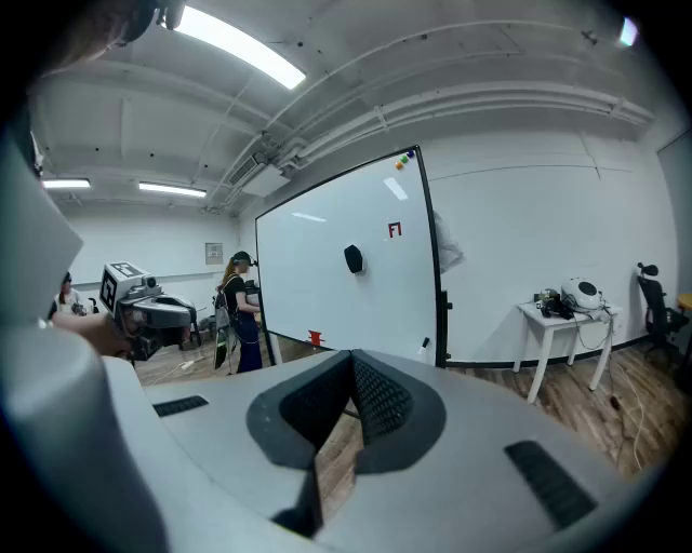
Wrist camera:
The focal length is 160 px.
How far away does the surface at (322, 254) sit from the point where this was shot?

approximately 0.82 meters

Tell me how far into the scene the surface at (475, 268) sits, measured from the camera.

approximately 1.45 meters

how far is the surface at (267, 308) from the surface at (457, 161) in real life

approximately 2.43 meters

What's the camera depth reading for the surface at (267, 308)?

approximately 1.15 meters

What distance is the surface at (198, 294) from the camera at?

approximately 3.20 meters

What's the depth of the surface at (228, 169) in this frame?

approximately 2.09 meters

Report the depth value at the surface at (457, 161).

approximately 1.43 meters

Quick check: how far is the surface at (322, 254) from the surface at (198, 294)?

approximately 4.36 meters

